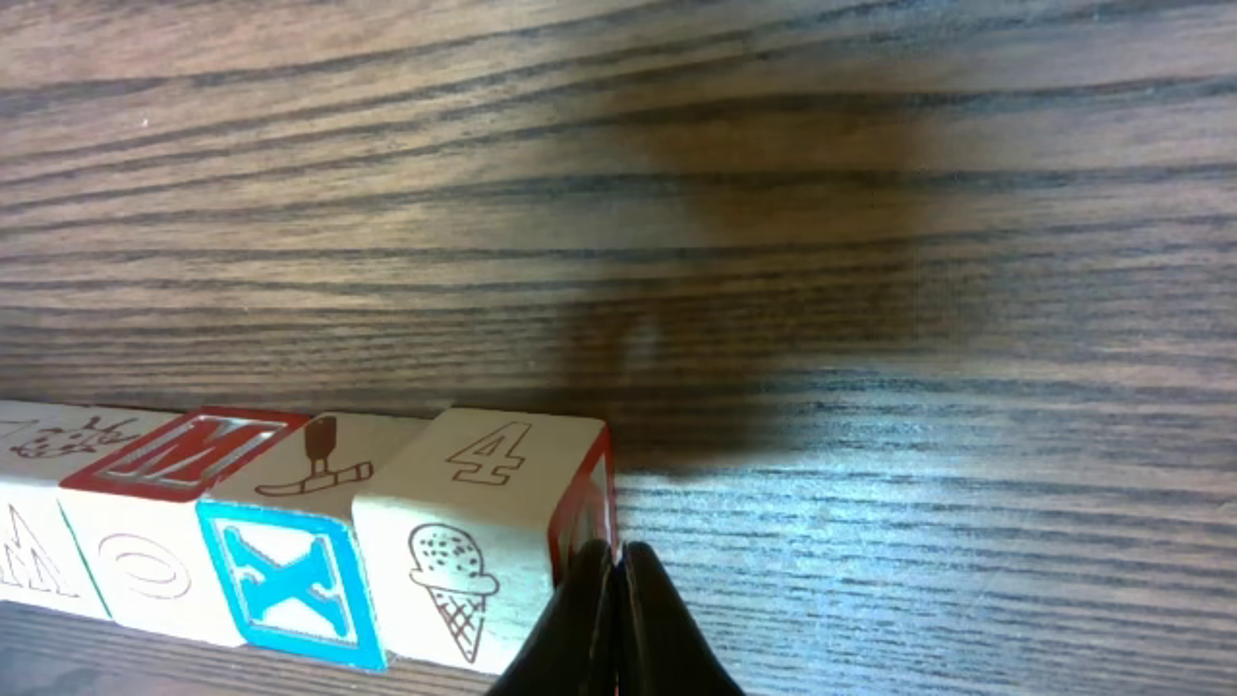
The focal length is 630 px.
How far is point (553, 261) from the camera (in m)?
0.099
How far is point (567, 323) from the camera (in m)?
0.102
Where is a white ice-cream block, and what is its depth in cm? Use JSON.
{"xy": [488, 501], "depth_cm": 8.7}
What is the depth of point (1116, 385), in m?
0.085
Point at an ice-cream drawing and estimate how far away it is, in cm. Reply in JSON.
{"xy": [449, 561], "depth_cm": 8.8}
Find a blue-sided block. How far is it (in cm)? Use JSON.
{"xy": [281, 551], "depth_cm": 9.7}
